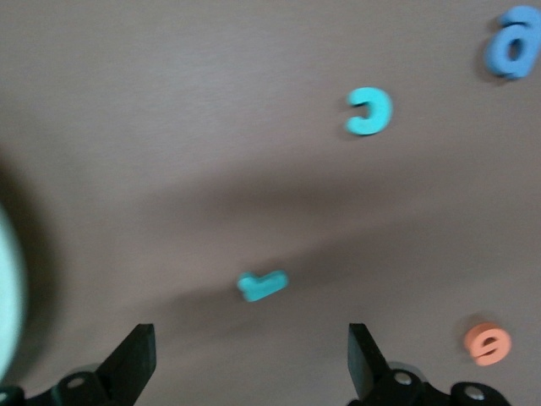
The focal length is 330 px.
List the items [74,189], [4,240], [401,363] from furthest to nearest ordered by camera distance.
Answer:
[401,363] → [74,189] → [4,240]

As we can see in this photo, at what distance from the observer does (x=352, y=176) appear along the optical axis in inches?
7.37

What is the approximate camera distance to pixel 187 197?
0.183 metres

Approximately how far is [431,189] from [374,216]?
37mm

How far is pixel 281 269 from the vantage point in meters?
0.195

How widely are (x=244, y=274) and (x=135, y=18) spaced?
5.83 inches

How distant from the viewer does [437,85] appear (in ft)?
0.593

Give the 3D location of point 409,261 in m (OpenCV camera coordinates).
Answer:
(0.084, 0.034, 0.200)

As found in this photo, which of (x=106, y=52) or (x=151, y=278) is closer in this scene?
(x=106, y=52)

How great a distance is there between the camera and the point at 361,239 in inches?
7.67

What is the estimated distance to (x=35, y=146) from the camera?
17.1 cm

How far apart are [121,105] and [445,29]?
17.8 centimetres

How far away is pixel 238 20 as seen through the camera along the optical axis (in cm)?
16.7

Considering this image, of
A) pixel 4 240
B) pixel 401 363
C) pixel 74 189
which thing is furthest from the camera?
pixel 401 363

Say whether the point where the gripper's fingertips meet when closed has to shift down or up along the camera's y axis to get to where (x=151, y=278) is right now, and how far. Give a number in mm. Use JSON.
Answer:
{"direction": "up", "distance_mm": 20}

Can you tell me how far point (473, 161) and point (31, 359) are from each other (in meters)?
0.286

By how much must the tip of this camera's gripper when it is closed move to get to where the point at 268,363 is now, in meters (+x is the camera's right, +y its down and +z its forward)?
(0.007, 0.037, 0.042)

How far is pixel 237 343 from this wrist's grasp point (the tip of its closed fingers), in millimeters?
46

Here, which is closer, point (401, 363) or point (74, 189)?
point (74, 189)

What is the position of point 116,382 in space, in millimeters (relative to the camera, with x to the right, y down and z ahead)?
(-55, 62, 114)

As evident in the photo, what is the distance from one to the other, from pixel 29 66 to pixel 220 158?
0.346 feet

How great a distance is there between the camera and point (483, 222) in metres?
0.198

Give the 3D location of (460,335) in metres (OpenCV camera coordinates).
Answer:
(0.122, 0.084, 0.212)

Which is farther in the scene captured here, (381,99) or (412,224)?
(412,224)

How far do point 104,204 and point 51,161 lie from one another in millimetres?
34

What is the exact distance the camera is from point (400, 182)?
190mm

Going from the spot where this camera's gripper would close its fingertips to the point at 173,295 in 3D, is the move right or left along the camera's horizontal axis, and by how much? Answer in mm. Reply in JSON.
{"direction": "left", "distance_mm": 48}
